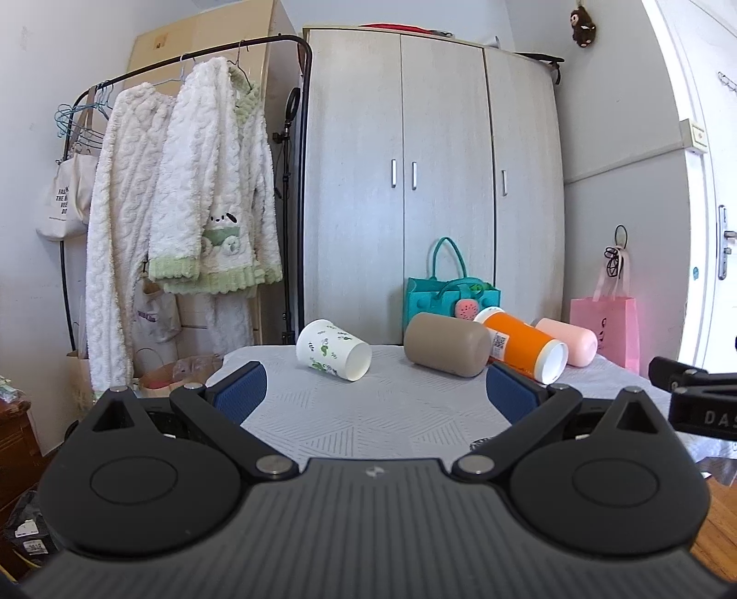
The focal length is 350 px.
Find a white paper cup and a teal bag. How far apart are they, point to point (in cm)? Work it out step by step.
White paper cup: at (326, 348), depth: about 41.9 cm
Teal bag: at (433, 296), depth: about 98.3 cm
Difference across the image: about 23.7 cm
Depth difference = 98.3 - 41.9 = 56.4 cm
Distance = sqrt(difference across the image^2 + depth difference^2) = sqrt(23.7^2 + 56.4^2) = 61.2 cm
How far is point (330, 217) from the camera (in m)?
1.11
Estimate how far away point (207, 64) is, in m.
0.65
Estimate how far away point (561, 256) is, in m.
1.26
